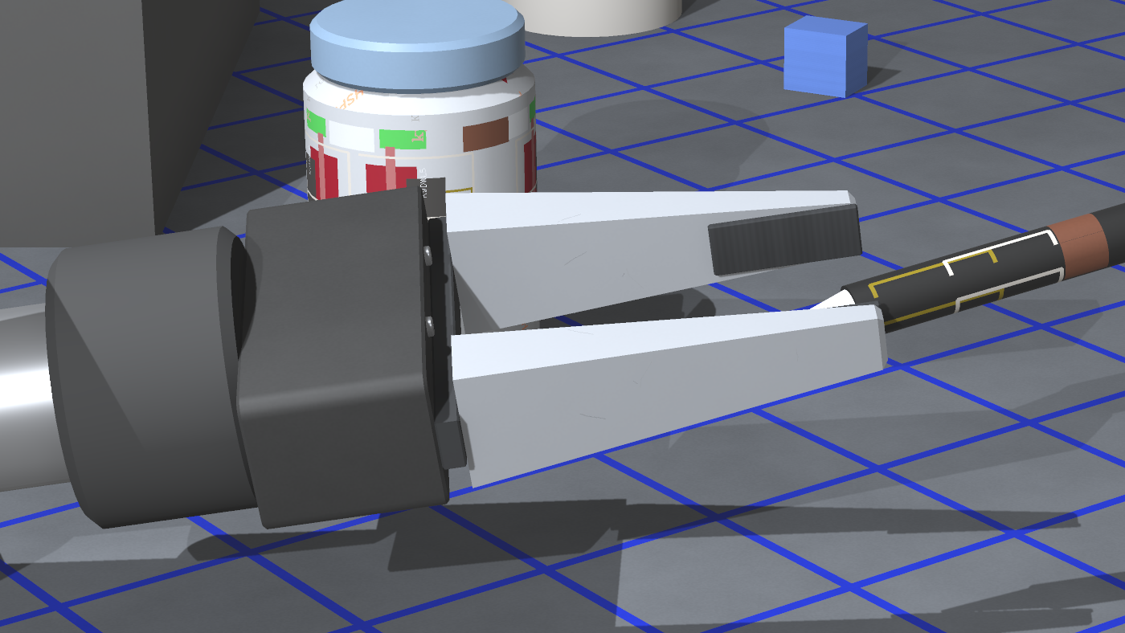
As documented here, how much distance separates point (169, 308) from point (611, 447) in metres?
0.11

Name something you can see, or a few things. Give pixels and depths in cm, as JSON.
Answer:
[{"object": "block", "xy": [825, 56], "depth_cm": 134.4}]

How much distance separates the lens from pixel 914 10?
146.1cm

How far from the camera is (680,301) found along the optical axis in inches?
44.73

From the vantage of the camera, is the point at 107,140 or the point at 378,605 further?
the point at 107,140

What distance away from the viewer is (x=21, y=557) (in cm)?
95.5

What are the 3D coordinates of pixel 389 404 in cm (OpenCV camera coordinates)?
(-4.1, 2.1, 84.3)

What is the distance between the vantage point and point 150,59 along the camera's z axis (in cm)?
118.4

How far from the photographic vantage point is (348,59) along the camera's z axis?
3.349 feet

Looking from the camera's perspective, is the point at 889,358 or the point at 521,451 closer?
the point at 521,451

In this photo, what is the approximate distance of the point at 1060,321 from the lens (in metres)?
1.11

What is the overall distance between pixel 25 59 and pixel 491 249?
0.32m

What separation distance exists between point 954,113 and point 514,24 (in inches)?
13.06

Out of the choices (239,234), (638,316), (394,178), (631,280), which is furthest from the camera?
(239,234)

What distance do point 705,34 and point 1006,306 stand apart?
1.099 feet

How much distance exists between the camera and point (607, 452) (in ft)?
3.34

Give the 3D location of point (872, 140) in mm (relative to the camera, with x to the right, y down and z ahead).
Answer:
(113, -64, 1295)

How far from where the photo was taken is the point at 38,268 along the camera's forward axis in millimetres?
1175
